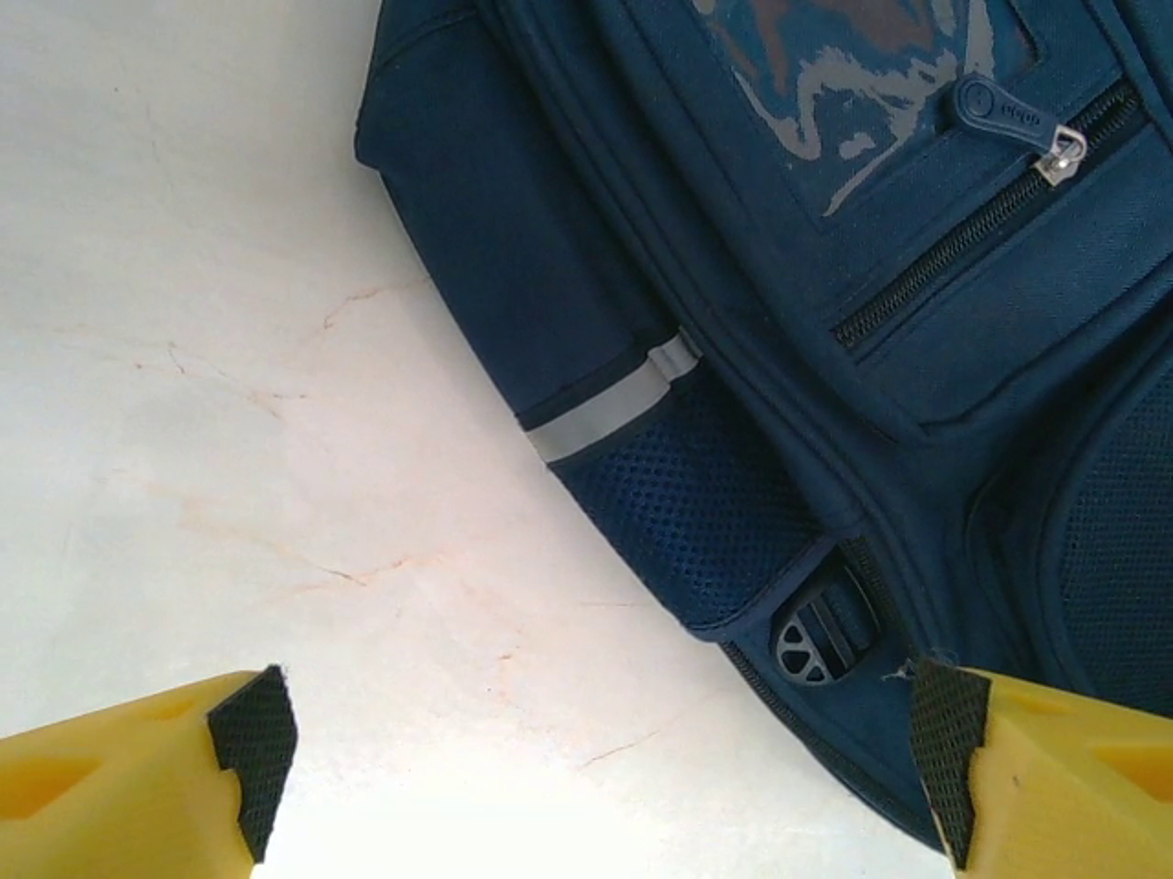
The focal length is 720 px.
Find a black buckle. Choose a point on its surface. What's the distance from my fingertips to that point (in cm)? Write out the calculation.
Where the fingertips would meet: at (599, 706), depth ~ 9.4 cm
Black buckle: at (825, 630), depth ~ 21.3 cm
Ahead = object depth - fingertip depth = 21.3 - 9.4 = 11.9 cm
Right of the fingertips ~ 6.9 cm
Down from the fingertips ~ 2.2 cm
Distance = sqrt(ahead**2 + right**2 + down**2) = sqrt(11.9**2 + 6.9**2 + 2.2**2) = 13.9 cm
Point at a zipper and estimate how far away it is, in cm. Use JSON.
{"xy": [986, 110], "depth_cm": 17.3}
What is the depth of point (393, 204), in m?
0.189
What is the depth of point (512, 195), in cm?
16.7
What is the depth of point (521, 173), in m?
0.166
